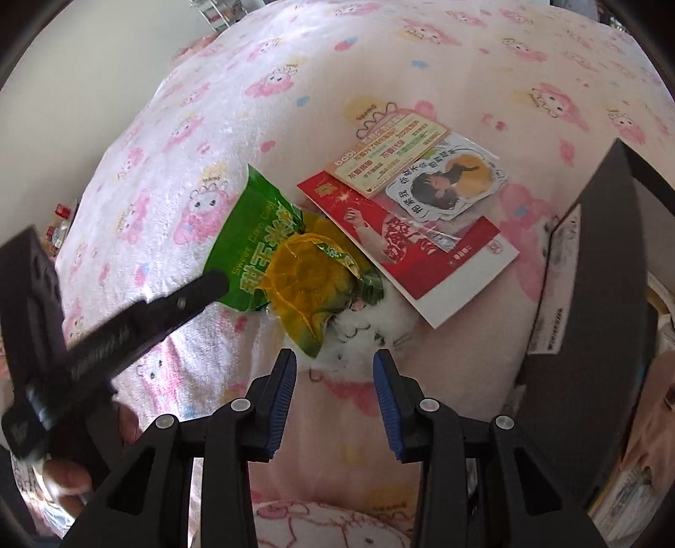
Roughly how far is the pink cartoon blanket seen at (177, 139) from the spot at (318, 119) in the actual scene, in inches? 9.8 in.
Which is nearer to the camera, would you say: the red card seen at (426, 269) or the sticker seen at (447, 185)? The red card.
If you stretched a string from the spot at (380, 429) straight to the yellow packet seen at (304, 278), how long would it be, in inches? 4.1 in.
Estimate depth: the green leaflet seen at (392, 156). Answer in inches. 7.3 in.
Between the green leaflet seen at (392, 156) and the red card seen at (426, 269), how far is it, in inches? 4.1 in.
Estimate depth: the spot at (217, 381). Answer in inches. 7.5 in.
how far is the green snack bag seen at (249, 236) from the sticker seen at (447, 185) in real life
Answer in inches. 5.9 in.
